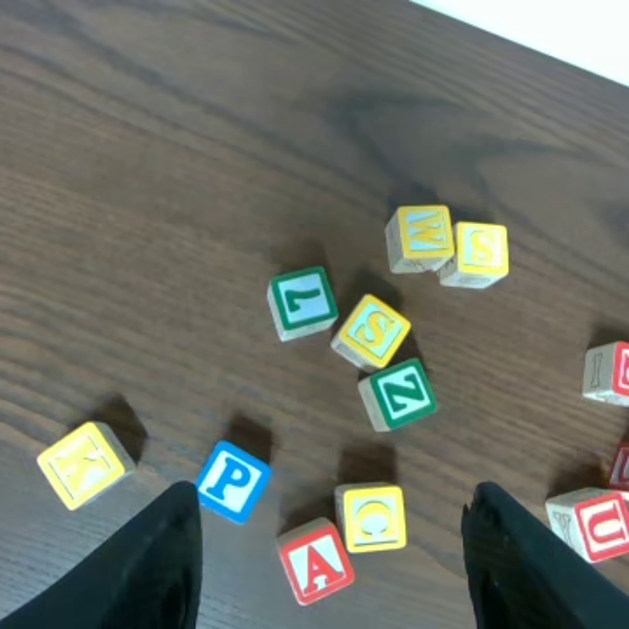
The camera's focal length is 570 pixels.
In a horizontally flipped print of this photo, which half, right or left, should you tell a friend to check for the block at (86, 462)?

Right

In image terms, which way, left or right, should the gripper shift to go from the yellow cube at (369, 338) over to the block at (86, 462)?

Left

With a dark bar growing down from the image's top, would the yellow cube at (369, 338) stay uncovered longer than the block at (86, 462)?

No

